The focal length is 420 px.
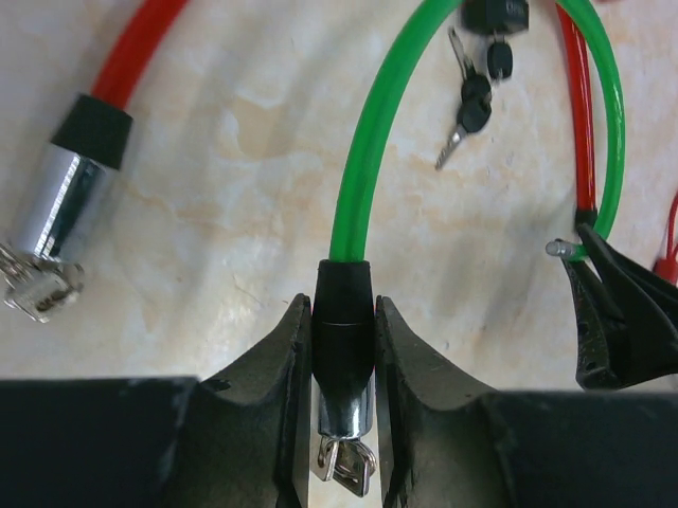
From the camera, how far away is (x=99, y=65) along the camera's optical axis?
0.527ft

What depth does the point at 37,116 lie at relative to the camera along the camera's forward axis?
0.506 feet

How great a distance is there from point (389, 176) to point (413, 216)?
0.033 metres

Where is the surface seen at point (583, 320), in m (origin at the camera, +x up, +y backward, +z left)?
(-0.043, -0.272, -0.158)

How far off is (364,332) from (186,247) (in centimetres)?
10.6

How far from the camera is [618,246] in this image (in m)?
0.419

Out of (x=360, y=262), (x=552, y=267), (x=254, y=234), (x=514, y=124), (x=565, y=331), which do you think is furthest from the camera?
(x=565, y=331)

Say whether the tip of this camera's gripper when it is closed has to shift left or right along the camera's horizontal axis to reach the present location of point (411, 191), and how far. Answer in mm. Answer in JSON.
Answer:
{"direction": "right", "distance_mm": 41}

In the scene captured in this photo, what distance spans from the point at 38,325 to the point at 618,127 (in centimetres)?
39.4

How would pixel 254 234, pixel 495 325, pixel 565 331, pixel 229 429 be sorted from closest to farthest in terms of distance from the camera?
pixel 229 429 → pixel 254 234 → pixel 495 325 → pixel 565 331

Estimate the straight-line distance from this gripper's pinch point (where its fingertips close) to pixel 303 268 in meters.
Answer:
0.085

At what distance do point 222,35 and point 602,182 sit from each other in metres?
0.348

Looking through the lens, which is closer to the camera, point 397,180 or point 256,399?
point 256,399

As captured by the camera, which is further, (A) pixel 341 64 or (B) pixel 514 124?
(B) pixel 514 124

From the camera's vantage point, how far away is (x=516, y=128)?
298mm

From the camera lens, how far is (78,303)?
0.175 meters

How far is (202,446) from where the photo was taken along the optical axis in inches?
1.73

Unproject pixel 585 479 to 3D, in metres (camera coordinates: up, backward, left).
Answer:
(-0.016, -0.029, -0.017)

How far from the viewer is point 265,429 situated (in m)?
0.059

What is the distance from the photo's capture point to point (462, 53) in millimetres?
256

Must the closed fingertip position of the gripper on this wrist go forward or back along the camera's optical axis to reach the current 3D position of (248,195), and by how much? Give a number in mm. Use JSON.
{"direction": "forward", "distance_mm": 55}

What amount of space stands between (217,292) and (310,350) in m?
0.101

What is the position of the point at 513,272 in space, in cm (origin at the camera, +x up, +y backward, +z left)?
(-1.4, -33.3, -13.6)

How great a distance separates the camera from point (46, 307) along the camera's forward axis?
16.6 centimetres

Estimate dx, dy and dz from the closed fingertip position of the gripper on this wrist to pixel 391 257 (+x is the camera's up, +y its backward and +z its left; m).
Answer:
(0.017, -0.112, -0.029)

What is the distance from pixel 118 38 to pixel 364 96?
120 millimetres
